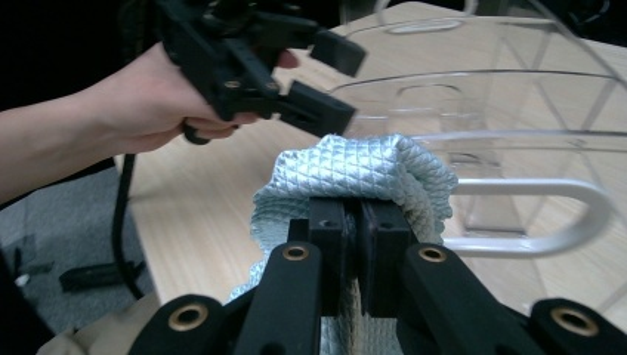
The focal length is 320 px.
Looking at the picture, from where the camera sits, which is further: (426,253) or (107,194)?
(107,194)

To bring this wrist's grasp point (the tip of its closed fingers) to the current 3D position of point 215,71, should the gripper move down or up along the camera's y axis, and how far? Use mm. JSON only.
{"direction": "up", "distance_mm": 65}

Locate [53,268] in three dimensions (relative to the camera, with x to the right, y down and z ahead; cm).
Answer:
(-88.5, 30.8, 109.0)

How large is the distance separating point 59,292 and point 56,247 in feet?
0.72

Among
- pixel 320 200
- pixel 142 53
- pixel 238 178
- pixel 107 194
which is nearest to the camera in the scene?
pixel 320 200

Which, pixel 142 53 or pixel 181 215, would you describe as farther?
pixel 181 215

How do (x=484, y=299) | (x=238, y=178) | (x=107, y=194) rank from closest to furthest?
(x=484, y=299) → (x=238, y=178) → (x=107, y=194)

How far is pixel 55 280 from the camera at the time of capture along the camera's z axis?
1.06 m

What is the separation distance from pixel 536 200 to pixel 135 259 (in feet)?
3.67

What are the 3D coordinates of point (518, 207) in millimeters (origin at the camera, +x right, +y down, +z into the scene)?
(165, 23, 255)

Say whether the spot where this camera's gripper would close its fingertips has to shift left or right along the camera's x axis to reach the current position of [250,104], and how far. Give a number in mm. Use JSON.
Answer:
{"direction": "left", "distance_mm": 41}

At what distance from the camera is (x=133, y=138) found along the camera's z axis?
23.4 centimetres

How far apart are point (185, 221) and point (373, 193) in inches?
9.52

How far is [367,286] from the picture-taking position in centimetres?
7.7

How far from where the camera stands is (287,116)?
17.7 centimetres

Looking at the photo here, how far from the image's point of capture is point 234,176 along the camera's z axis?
1.058 feet

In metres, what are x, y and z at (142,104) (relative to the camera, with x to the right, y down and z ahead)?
(-0.109, -0.048, 0.205)

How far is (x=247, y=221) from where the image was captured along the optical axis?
0.914ft

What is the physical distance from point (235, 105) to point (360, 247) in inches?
4.41

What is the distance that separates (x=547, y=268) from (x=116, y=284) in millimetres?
1147

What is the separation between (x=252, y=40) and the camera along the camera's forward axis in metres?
0.21

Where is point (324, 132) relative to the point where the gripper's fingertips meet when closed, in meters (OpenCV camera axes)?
(-0.002, -0.034, 0.070)

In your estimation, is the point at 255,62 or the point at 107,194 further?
the point at 107,194

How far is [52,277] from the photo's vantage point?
3.493 ft

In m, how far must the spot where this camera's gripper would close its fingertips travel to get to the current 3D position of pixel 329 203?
0.02

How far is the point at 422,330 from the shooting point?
2.54 inches

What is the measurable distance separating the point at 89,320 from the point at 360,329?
114.6 cm
